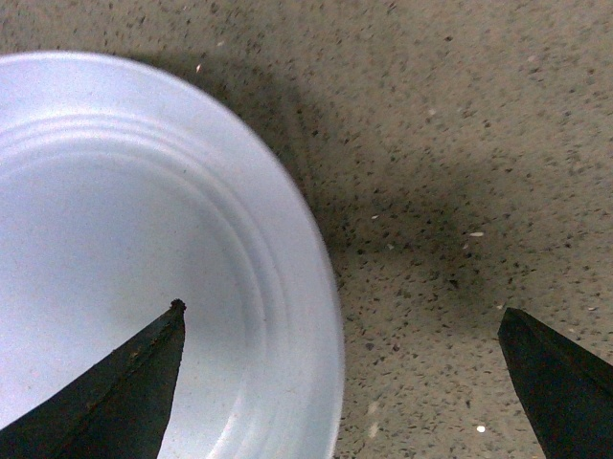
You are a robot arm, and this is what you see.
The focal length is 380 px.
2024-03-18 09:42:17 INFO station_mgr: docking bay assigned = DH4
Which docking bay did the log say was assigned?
The log says docking bay DH4 was assigned.
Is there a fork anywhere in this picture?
No, there is no fork in view.
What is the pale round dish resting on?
It is resting on a brown, speckled surface.
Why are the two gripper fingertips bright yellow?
They're black, not yellow.
What left-right shift would put the TCP in line with the light blue plate seen at (x=145, y=240)? Report lengths in m.
left 0.072 m
